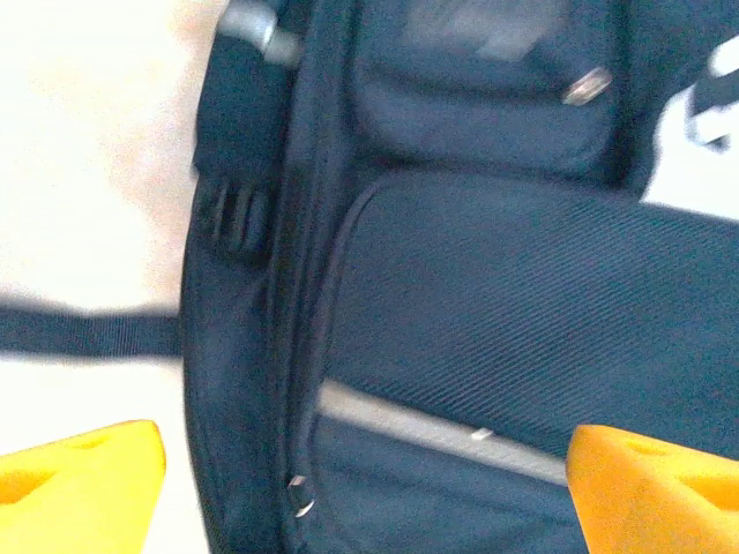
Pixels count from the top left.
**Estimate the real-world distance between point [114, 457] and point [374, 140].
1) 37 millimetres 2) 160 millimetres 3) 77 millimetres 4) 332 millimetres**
2) 160 millimetres

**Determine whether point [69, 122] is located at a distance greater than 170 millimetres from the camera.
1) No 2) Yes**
2) Yes

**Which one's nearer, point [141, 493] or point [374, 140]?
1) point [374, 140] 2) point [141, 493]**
2) point [141, 493]

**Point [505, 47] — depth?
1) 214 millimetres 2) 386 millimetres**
1) 214 millimetres

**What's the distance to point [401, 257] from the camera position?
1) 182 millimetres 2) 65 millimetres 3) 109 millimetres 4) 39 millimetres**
1) 182 millimetres

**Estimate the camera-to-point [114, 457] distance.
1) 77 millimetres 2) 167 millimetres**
1) 77 millimetres

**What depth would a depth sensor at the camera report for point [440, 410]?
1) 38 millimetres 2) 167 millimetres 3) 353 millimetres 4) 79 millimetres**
2) 167 millimetres

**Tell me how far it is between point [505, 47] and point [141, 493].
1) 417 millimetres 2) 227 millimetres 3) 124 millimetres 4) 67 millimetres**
2) 227 millimetres

